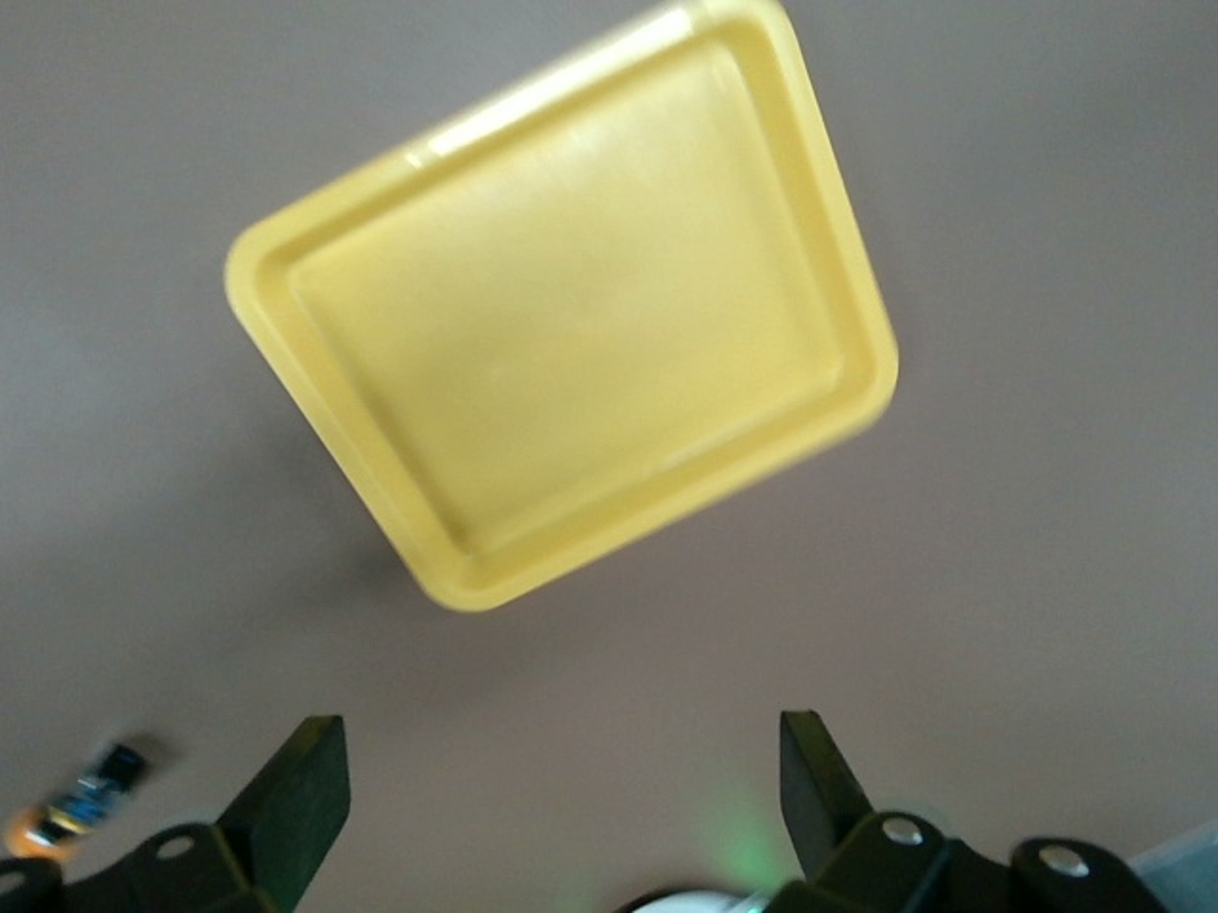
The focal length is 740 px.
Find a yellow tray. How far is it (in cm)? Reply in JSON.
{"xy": [571, 324], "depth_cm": 44.8}
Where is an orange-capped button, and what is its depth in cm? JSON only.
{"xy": [78, 796], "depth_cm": 47.9}
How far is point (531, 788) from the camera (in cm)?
56.9
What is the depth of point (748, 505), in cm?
50.7
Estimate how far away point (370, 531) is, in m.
0.475
